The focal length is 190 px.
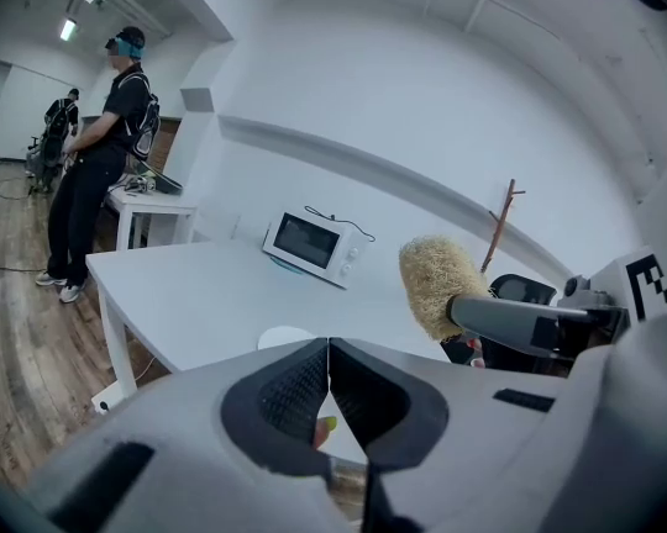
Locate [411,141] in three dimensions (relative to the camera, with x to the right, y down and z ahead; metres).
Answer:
(0.486, -0.753, 0.944)

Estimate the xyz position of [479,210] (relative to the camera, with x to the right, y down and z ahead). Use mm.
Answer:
(977, -354, 1029)

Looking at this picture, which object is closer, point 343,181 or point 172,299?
point 172,299

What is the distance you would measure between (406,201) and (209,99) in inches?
64.87

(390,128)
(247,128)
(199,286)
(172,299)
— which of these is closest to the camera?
(172,299)

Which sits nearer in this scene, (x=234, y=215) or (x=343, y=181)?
(x=234, y=215)

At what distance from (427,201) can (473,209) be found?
32.9 centimetres

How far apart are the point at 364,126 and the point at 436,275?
119.5 centimetres

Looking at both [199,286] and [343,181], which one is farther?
[343,181]

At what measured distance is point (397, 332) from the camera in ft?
2.011

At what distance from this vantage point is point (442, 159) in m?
0.945

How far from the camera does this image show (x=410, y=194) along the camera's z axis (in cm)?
114.0

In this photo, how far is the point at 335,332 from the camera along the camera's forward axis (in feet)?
1.566

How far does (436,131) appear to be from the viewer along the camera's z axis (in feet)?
2.984

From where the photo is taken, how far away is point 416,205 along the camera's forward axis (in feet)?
3.773

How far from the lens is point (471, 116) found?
2.788 feet

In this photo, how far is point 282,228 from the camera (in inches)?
30.92

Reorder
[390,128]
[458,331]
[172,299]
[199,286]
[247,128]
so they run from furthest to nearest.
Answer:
[247,128]
[390,128]
[199,286]
[172,299]
[458,331]

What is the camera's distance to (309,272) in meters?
0.830

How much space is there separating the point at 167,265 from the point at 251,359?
0.513m

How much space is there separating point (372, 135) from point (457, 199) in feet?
2.279

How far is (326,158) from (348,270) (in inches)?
33.85

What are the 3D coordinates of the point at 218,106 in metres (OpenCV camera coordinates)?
(-0.886, -1.214, 0.982)
